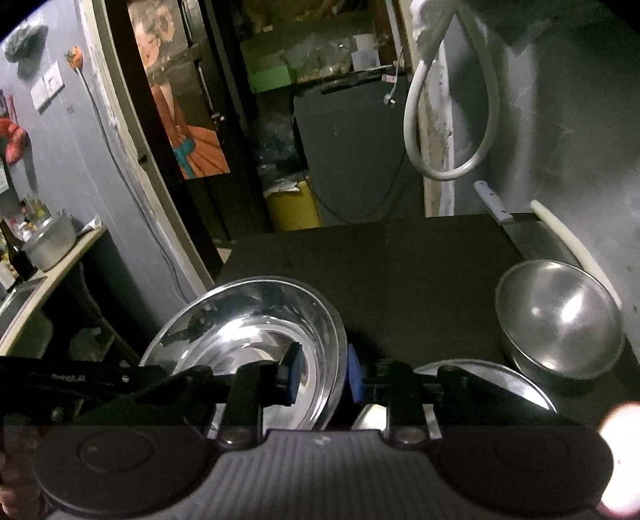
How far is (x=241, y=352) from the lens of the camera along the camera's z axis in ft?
0.733

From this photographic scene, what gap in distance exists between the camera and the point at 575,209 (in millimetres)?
273

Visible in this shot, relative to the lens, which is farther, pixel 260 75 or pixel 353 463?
pixel 260 75

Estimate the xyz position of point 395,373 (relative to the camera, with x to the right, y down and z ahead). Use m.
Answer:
(0.022, 0.030, 0.086)

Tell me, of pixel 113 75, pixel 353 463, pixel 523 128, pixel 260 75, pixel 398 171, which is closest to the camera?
pixel 353 463

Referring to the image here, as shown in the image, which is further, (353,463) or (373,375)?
(373,375)

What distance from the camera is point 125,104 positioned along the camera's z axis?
54.9 cm

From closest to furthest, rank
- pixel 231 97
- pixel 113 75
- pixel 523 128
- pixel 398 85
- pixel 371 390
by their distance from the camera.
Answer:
pixel 371 390
pixel 523 128
pixel 113 75
pixel 398 85
pixel 231 97

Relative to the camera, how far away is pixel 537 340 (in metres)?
0.196

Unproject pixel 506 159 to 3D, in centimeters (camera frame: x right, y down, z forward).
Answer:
(34.4, -22.0, 45.7)

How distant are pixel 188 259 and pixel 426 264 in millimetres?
749

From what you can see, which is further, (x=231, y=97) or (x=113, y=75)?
(x=231, y=97)

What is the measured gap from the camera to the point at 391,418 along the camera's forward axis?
0.203 ft

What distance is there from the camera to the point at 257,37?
133.1cm

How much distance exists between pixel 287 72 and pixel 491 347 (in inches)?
69.08

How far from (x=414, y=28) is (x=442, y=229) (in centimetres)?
27.8

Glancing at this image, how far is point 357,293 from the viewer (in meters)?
0.315

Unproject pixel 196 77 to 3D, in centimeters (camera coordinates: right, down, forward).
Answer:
(-62.7, -96.6, 112.3)

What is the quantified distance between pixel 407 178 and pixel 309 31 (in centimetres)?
120.4

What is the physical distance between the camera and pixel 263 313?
9.09 inches

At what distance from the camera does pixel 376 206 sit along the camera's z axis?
1056 millimetres

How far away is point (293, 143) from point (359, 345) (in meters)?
1.478

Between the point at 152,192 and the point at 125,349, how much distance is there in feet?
2.264
